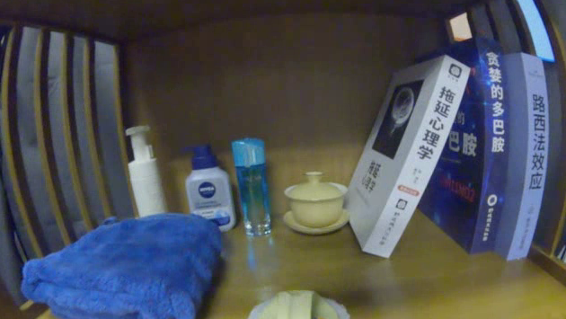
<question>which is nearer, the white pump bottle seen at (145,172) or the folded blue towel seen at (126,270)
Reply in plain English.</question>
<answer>The folded blue towel, by the look of it.</answer>
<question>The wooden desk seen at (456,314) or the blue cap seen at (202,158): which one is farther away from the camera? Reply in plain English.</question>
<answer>The blue cap, I'd say.</answer>
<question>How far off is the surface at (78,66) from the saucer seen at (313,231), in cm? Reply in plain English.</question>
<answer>~40 centimetres</answer>
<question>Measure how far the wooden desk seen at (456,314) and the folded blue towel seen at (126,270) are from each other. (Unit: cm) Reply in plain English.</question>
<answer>Around 26 centimetres, point to point.</answer>
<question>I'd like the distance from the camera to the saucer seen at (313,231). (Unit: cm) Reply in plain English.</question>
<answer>Somewhere near 34 centimetres.</answer>
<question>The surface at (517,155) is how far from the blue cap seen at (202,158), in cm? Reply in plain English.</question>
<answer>Around 37 centimetres.</answer>
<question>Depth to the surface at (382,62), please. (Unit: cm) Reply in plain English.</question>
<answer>I'd estimate 43 centimetres.</answer>
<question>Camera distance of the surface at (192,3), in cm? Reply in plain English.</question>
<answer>About 33 centimetres.</answer>
